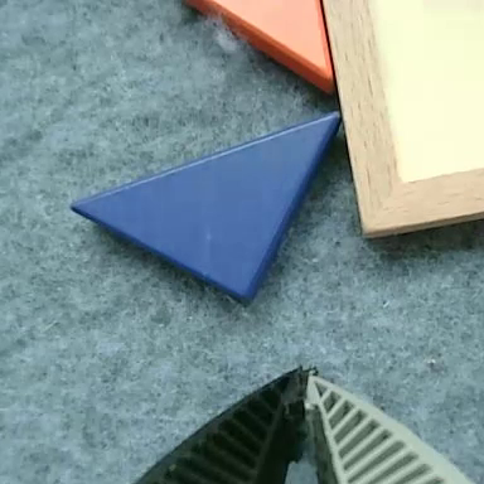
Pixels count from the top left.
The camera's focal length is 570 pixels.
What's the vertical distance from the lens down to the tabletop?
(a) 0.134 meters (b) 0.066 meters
(a)
